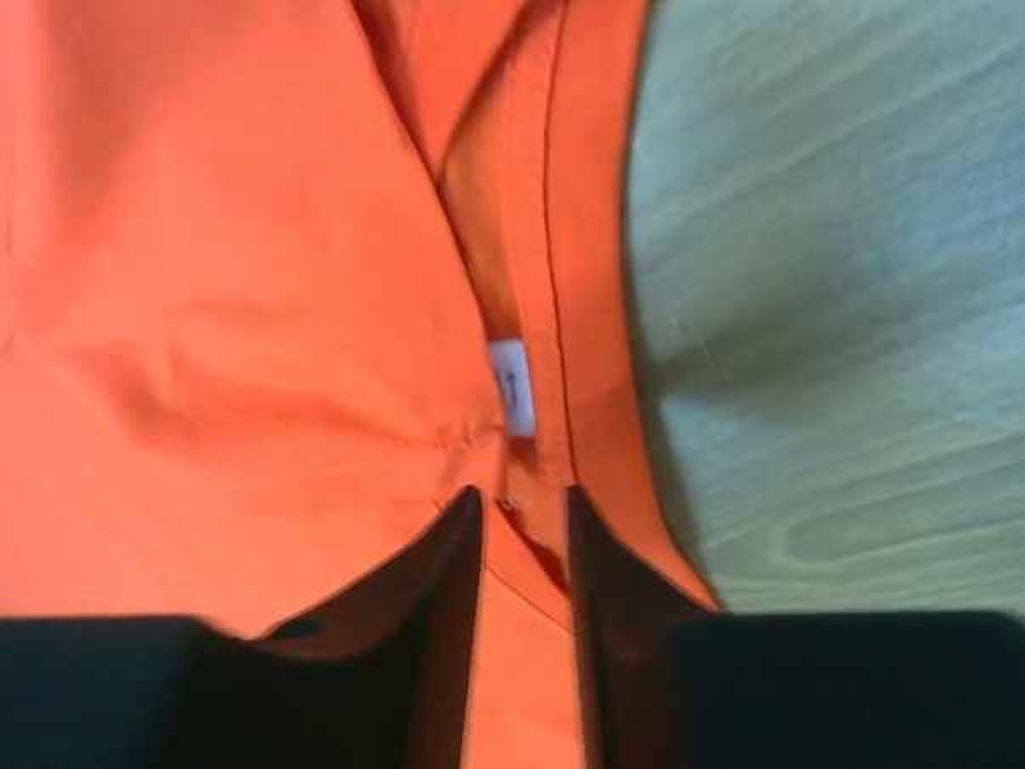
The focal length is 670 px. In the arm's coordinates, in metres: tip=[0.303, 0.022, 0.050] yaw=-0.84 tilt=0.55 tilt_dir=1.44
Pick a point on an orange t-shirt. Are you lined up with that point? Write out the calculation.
Orange t-shirt: pixel (281, 211)
Where the gripper would land: (565, 442)
Gap right in the picture ≈ -0.082 m
Gap up in the picture ≈ 0.054 m
Picture right, in the arm's axes = (cos(yaw), sin(yaw)) = (cos(-0.84), sin(-0.84)) = (0.667, -0.745)
Picture up, in the arm's axes = (-sin(yaw), cos(yaw)) = (0.745, 0.667)
Move = gap right × picture right + gap up × picture up = -0.082 × (0.667, -0.745) + 0.054 × (0.745, 0.667) = (-0.014, 0.097) m
Goal = tip + move = (0.303, 0.022) + (-0.014, 0.097) = (0.289, 0.119) m
Length of the move = √((-0.014)² + 0.097²) = 0.098 m
Lined up (within 0.02 m)? 0.098 ≥ 0.02, so no
